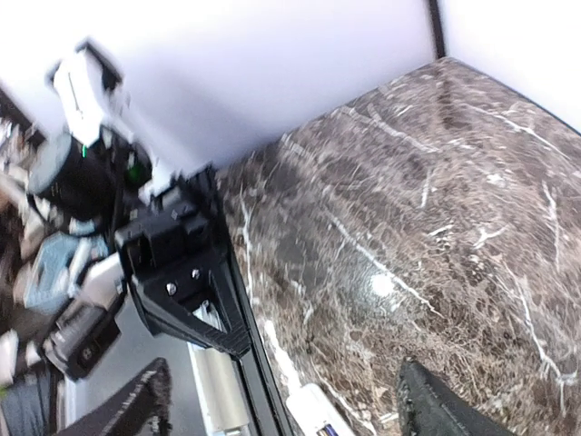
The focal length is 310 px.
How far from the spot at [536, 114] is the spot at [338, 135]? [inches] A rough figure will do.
18 in

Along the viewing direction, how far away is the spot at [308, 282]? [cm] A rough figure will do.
47 cm

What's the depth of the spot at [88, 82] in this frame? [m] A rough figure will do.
0.33 m

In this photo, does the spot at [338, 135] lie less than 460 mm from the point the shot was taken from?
nope

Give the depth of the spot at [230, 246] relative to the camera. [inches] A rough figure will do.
23 in

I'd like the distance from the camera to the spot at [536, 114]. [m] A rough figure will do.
0.47 m

